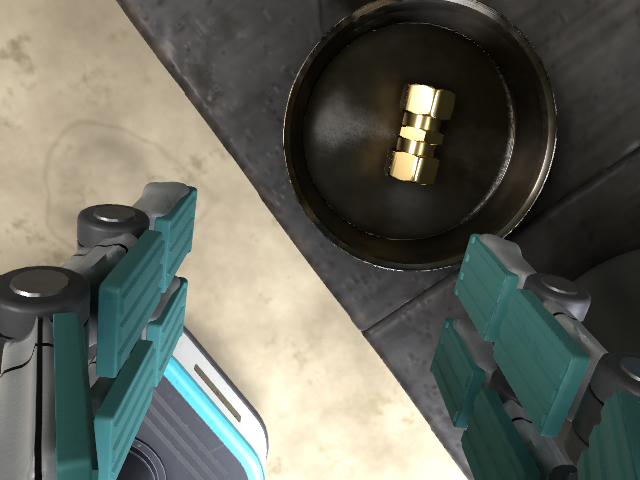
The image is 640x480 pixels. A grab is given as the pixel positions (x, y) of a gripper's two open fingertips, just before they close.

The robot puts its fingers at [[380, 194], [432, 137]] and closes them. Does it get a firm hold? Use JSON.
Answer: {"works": false, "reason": "finger_hits_object"}

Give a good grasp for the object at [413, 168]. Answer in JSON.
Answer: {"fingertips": [[373, 125], [456, 142]]}

